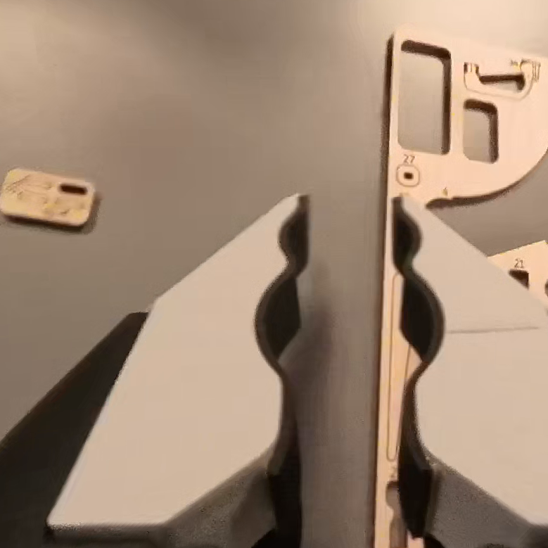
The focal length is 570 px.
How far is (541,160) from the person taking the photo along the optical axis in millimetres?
187

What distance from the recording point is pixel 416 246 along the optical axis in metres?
0.111

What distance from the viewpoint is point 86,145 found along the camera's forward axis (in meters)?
0.168

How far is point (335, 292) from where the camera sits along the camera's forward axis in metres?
0.168

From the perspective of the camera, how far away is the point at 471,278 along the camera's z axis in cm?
9.9

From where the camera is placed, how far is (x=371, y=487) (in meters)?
0.160

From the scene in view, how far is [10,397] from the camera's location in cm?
15.4

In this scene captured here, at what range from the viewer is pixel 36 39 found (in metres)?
0.172
